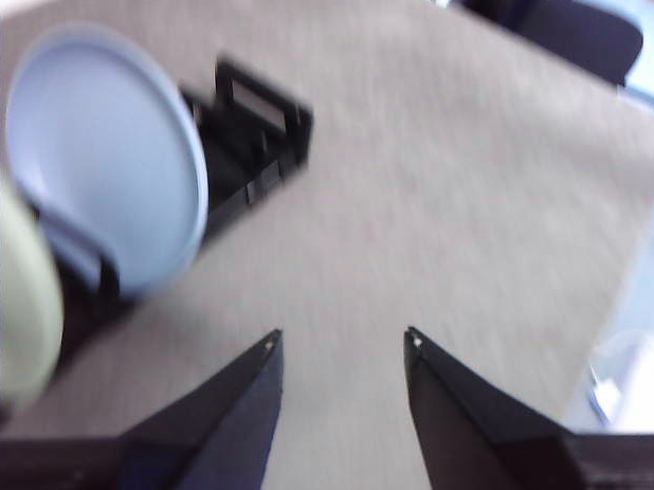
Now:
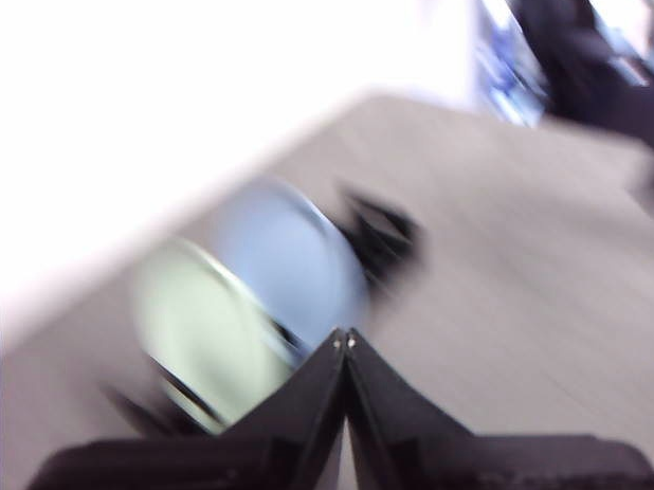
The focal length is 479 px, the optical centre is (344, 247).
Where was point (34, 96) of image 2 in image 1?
out of view
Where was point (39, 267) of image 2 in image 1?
out of view
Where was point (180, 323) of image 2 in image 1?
out of view
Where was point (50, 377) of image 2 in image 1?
out of view
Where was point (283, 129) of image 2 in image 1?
out of view
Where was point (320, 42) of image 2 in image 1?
out of view
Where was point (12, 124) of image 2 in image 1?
out of view
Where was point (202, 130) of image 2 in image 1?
out of view
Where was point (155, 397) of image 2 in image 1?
out of view
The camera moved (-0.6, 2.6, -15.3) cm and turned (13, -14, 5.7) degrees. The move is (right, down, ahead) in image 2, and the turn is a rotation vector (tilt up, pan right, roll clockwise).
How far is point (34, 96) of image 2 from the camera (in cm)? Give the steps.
Match in image 1: out of view, so can't triangulate
Depth ~ 60.4 cm
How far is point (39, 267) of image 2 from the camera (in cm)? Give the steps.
Match in image 1: out of view, so can't triangulate
Depth ~ 68.8 cm
